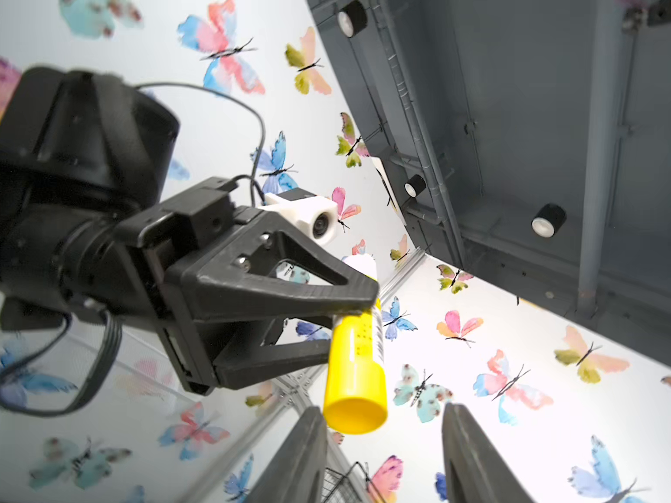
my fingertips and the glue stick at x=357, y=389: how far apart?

1.4 cm

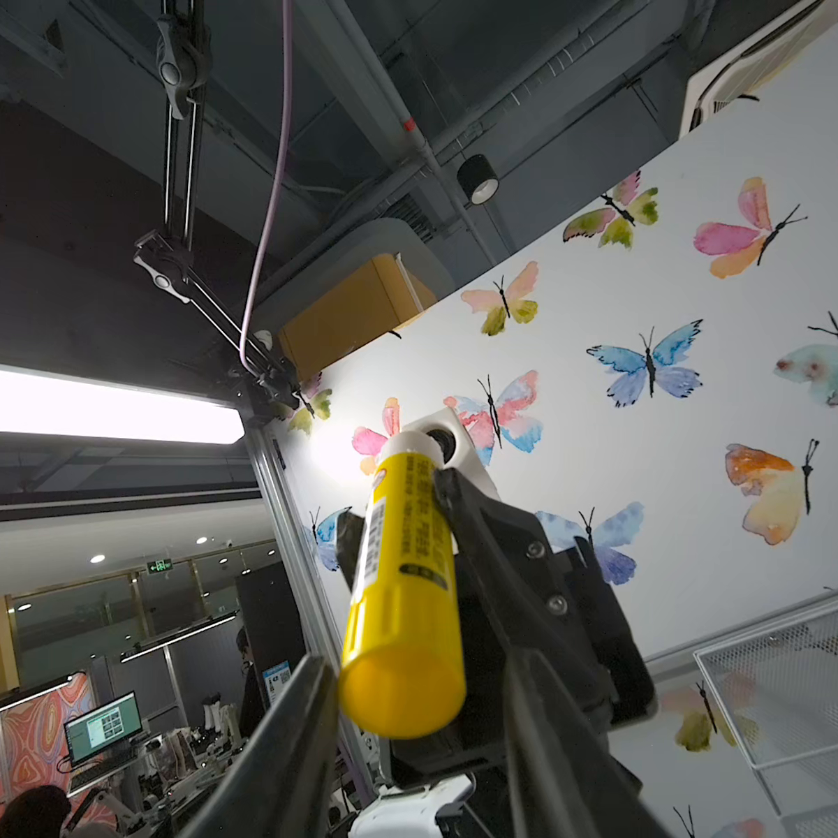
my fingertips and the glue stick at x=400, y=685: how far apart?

0.4 cm

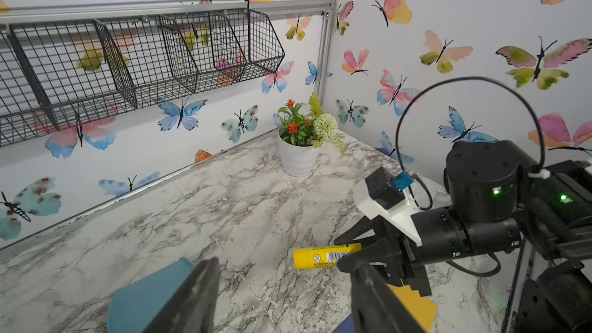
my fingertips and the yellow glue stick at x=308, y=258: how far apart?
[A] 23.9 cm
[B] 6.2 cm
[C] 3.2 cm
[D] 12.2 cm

[A] 23.9 cm

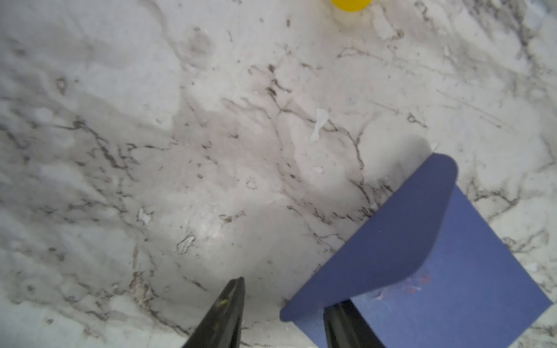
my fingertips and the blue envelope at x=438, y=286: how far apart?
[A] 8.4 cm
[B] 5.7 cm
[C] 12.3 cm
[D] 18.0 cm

[A] 8.4 cm

